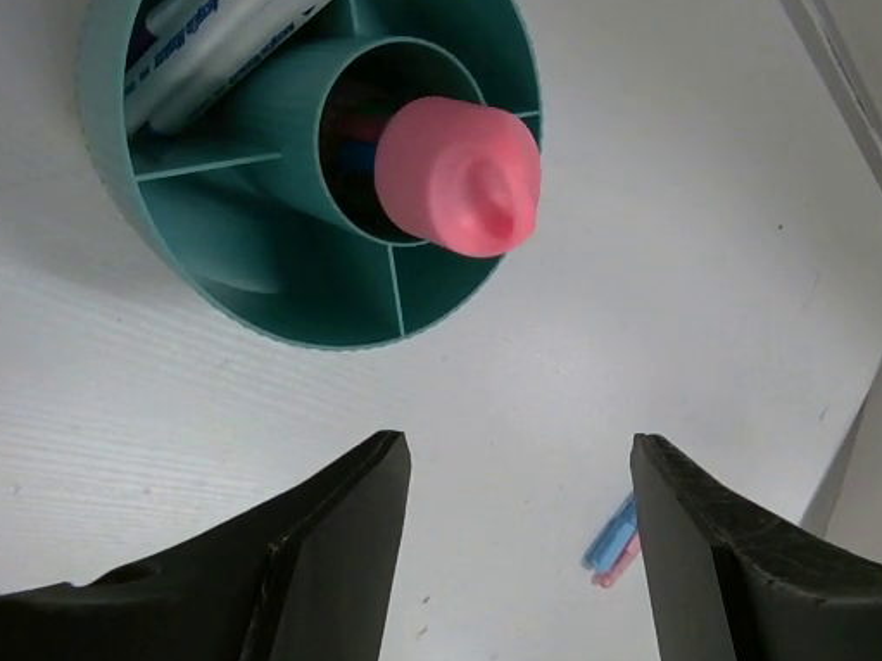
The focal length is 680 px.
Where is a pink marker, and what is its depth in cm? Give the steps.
Position in the image: (458, 164)
Opposite edges: (377, 160), (539, 194)
Size in pixels = sqrt((539 - 377)^2 + (194 - 160)^2) = 166 px
Actual size ≈ 4.6 cm
Depth = focal length * actual size / size in pixels = 680 * 4.6 / 166 = 18.8 cm
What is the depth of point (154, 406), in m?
0.298
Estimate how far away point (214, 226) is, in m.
0.277
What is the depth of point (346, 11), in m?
0.202
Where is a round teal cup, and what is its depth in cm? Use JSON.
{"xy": [232, 199], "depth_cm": 27.8}
